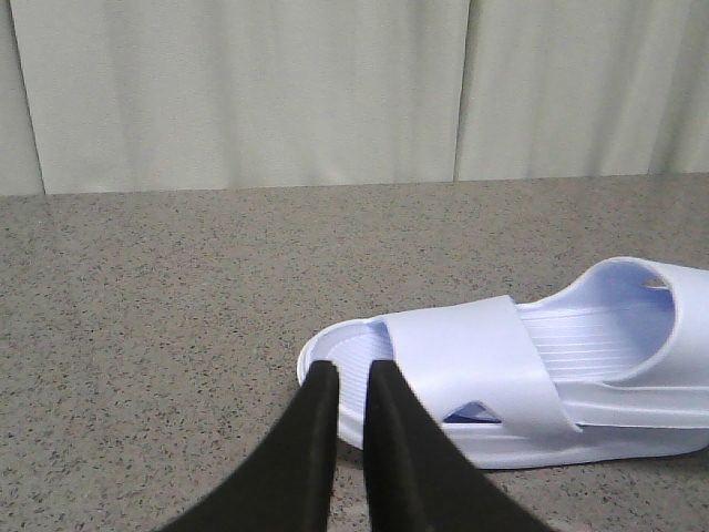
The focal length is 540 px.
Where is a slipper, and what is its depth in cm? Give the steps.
Location: (574, 405)
Opposite edges: (501, 297), (516, 467)
Size in the image = √((516 - 501)² + (467 - 297)²) = 171 px
Actual size ≈ 9.2 cm
Depth = focal length · actual size / size in the image = 540 · 9.2 / 171 = 29.1 cm
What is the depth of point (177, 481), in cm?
27.0
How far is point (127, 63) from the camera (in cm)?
50.8
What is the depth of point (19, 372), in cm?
33.0
